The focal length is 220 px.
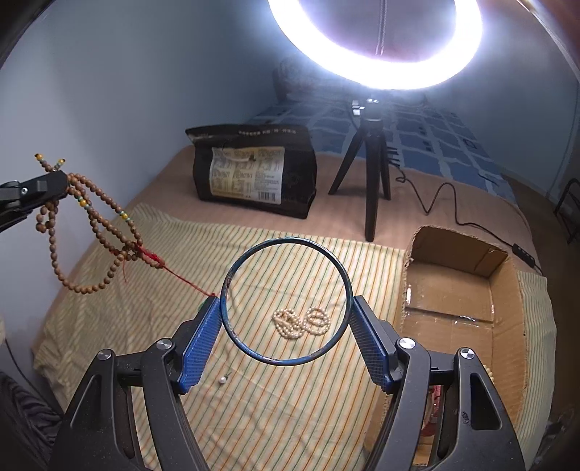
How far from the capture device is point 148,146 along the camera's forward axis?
483 mm

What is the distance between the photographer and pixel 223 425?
6.64 inches

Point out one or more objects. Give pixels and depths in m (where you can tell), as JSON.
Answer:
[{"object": "bangle", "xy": [286, 303]}, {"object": "box", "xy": [468, 308], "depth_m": 0.211}, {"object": "beads", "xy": [98, 230]}]

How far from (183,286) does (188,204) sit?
0.204 m

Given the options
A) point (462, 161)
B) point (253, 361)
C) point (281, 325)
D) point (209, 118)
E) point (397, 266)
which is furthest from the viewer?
point (209, 118)

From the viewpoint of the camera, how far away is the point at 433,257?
0.846 feet

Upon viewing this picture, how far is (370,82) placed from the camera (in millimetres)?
202

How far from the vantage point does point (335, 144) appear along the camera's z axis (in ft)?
1.852

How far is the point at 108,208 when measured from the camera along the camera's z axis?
0.421 meters

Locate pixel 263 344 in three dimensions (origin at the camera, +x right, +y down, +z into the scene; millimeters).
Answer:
(-25, 116, 231)

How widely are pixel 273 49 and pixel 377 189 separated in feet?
3.408

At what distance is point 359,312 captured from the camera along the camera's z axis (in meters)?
0.095

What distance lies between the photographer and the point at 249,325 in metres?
0.248

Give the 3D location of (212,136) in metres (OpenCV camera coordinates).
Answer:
(-0.126, -0.182, 0.344)

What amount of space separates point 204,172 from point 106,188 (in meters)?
0.281

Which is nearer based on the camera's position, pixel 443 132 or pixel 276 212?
pixel 276 212

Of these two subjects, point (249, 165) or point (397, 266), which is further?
point (249, 165)

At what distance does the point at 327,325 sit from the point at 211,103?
756 millimetres
